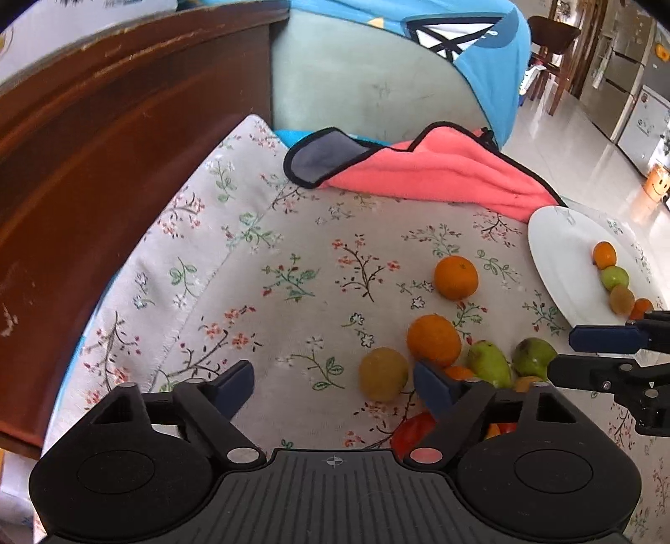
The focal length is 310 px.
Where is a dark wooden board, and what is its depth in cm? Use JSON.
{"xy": [105, 168], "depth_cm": 14.3}
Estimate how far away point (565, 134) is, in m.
1.469
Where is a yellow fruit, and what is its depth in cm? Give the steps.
Position in the image: (383, 373)
Opposite edges: (369, 400), (394, 350)
Size in the image = sqrt((394 - 369)**2 + (400 - 350)**2) = 56 px
Actual size ~ 3.1 cm
Distance = focal length * actual size / size in the image = 310 * 3.1 / 56 = 17.2 cm
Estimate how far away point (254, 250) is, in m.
0.235
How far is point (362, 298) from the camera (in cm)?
21.0
